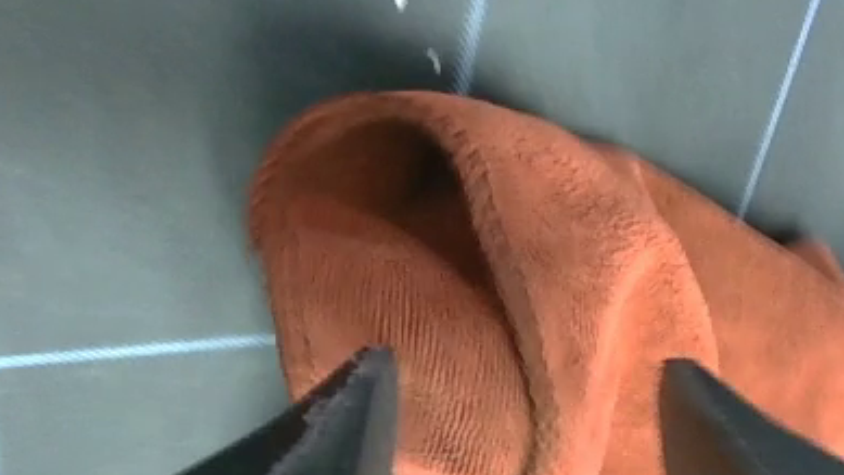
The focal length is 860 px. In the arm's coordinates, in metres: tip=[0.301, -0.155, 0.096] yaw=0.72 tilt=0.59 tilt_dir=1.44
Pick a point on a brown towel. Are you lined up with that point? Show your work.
Brown towel: pixel (528, 263)
Spot straight below the gripper: (486, 324)
Offset right in the image: about 0.009 m
Offset up in the image: about 0.009 m
Image right, in the arm's axes = (cos(yaw), sin(yaw)) = (cos(0.72), sin(0.72)) = (0.752, 0.659)
Image up, in the arm's axes = (-sin(yaw), cos(yaw)) = (-0.659, 0.752)
Move = offset right * image right + offset up * image up = 0.009 * (0.752, 0.659) + 0.009 * (-0.659, 0.752) = (0.001, 0.013) m
Goal = tip + move = (0.301, -0.155) + (0.001, 0.013) = (0.302, -0.142) m
Length of the move = sqrt(0.001^2 + 0.013^2) = 0.013 m
Lined up (within 0.02 m)? 0.013 < 0.02, so yes
